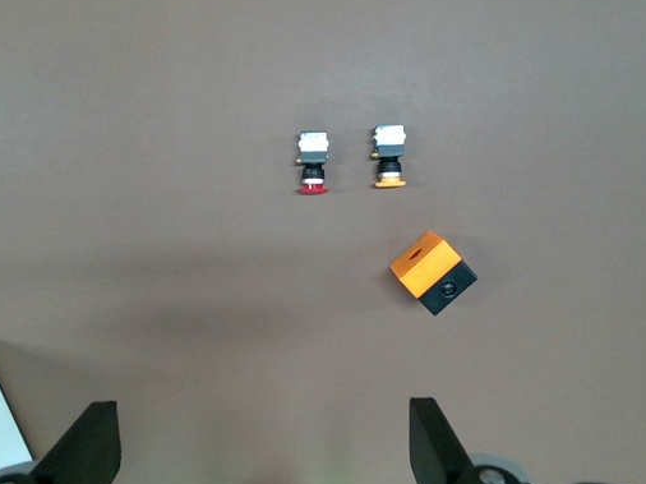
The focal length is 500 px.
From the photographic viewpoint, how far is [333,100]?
63.2cm

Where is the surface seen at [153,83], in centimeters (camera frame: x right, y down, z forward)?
(-21.9, -20.5, 62.2)

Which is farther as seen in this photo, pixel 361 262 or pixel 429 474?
pixel 361 262

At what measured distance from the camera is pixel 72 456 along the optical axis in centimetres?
11.7

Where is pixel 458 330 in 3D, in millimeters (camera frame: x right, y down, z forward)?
(186, 121, 693)

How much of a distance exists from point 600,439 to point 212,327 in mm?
573

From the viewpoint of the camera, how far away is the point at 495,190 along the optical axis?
2.164ft

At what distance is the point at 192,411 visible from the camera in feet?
2.308

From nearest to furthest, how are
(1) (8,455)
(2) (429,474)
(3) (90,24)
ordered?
(2) (429,474) < (3) (90,24) < (1) (8,455)

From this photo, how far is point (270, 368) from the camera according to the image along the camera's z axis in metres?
0.695

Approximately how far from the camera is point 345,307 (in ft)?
2.240

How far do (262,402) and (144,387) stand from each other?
0.169 m

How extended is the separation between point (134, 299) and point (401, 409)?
15.93 inches

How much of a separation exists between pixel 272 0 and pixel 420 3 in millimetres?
186

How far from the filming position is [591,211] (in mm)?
667

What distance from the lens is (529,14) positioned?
24.43 inches

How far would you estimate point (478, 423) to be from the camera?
71.8 centimetres

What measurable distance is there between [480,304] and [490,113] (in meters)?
0.255

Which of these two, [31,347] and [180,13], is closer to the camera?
[180,13]

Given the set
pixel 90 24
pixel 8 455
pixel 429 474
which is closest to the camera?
pixel 429 474

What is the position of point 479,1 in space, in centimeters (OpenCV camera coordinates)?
(19.5, -30.0, 61.6)

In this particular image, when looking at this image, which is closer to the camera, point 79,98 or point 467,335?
point 79,98

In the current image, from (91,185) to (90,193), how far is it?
0.035 ft
